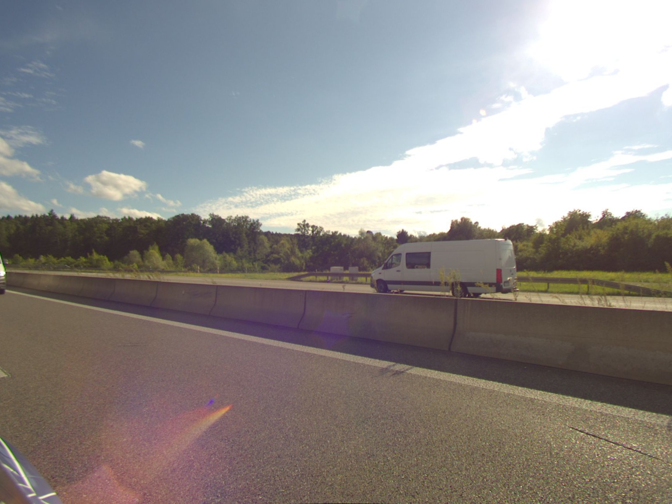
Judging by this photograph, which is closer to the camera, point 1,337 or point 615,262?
point 1,337

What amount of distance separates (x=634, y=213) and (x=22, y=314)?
53.5 metres

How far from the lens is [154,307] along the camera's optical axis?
13.1 m

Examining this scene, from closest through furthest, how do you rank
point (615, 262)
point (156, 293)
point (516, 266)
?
point (156, 293), point (516, 266), point (615, 262)

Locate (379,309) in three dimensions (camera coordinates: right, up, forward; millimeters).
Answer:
(788, -1012, 7604)

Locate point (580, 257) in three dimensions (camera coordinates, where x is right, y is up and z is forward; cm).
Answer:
(992, -22, 1675)

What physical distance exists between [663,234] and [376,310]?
143 feet

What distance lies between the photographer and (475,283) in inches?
704

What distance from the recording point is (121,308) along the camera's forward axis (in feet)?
43.4

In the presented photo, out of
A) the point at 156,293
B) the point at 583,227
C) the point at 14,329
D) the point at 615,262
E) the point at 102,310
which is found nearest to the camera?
the point at 14,329

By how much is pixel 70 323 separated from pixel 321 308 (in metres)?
6.25

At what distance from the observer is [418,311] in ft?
23.1

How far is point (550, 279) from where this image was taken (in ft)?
52.2

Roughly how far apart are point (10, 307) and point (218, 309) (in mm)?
8580

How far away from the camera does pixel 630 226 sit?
1729 inches

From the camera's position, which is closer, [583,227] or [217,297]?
[217,297]

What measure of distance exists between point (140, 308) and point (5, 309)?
14.8 ft

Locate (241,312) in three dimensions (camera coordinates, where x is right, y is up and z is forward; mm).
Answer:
(-2302, -1436, 10313)

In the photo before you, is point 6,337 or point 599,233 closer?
point 6,337

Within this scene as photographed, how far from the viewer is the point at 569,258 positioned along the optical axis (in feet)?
51.2

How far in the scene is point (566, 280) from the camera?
15.5m

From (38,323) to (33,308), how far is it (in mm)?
4160

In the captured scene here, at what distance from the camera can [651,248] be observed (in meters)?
39.4
